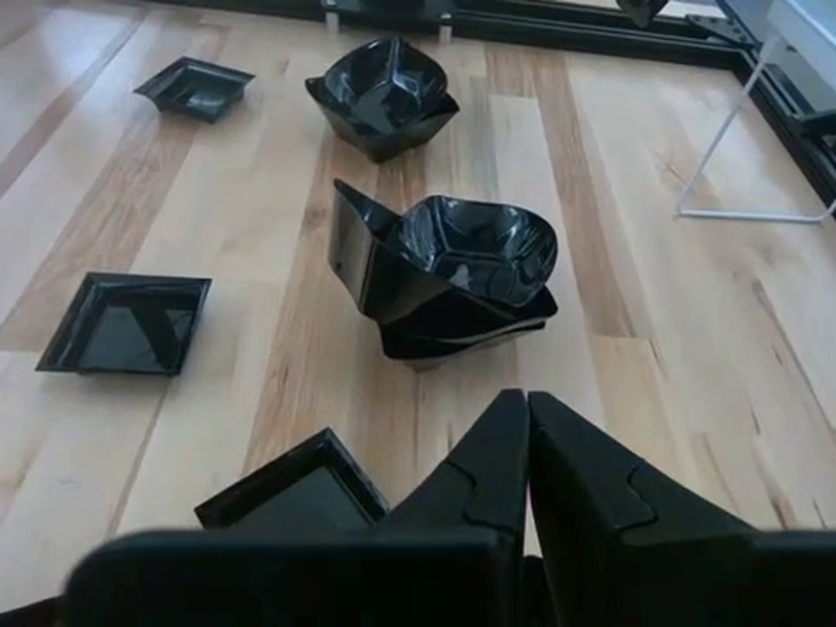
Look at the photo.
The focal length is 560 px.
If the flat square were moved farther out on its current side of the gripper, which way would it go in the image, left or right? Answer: left
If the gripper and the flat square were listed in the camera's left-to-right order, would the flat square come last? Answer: no
